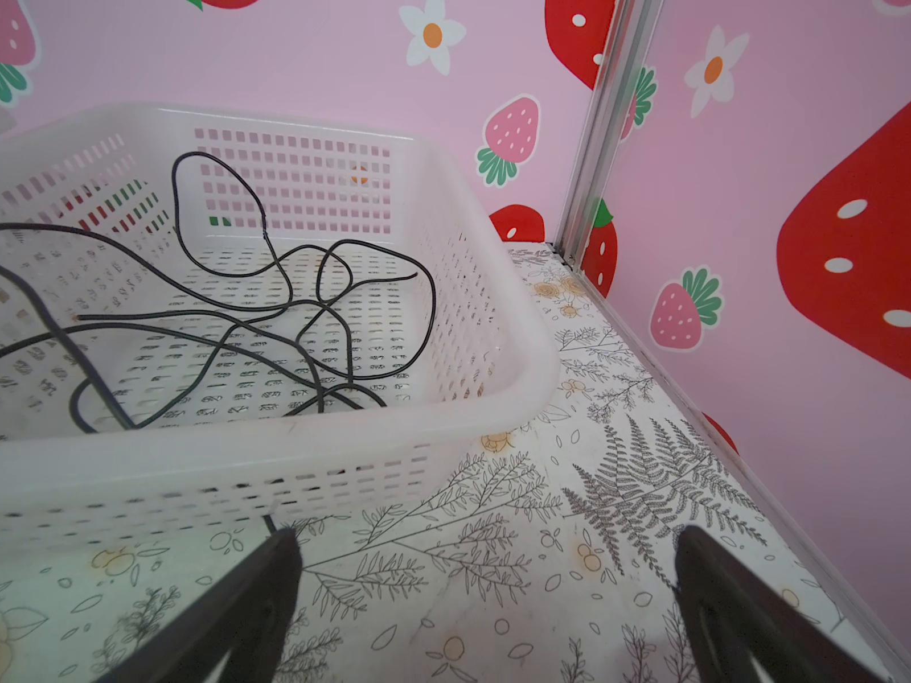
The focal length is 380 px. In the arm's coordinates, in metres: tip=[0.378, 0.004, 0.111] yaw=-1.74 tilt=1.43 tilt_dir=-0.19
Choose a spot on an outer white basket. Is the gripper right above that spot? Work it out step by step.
Outer white basket: pixel (45, 487)
Where the gripper would land: below the image
Error right in the image ≈ -0.105 m
Error up in the image ≈ 0.006 m
Image right, in the arm's axes = (cos(yaw), sin(yaw)) = (cos(-1.74), sin(-1.74)) = (-0.168, -0.986)
Image up, in the arm's axes = (-sin(yaw), cos(yaw)) = (0.986, -0.168)
Move = error right × image right + error up × image up = -0.105 × (-0.168, -0.986) + 0.006 × (0.986, -0.168) = (0.024, 0.103) m
Goal = tip + move = (0.378, 0.004) + (0.024, 0.103) = (0.402, 0.107) m
Length of the move = √(0.024² + 0.103²) = 0.106 m
Lined up (within 0.02 m)? 0.106 ≥ 0.02, so no
